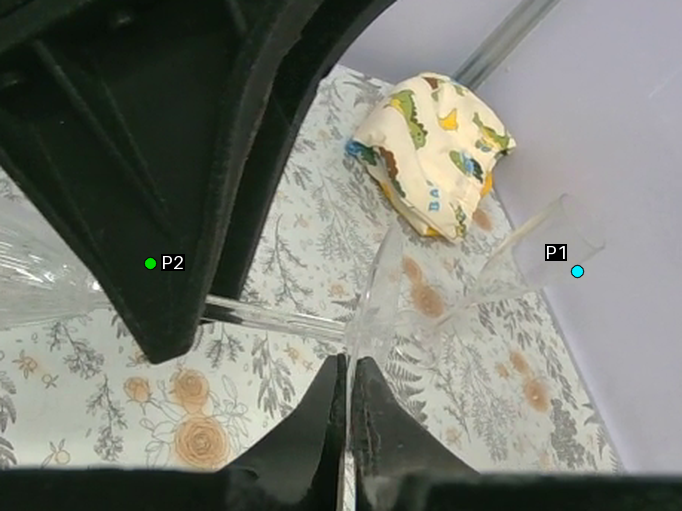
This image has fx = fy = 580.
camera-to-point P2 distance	14.1cm.
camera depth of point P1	79.1cm.
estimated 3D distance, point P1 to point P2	74.9cm.
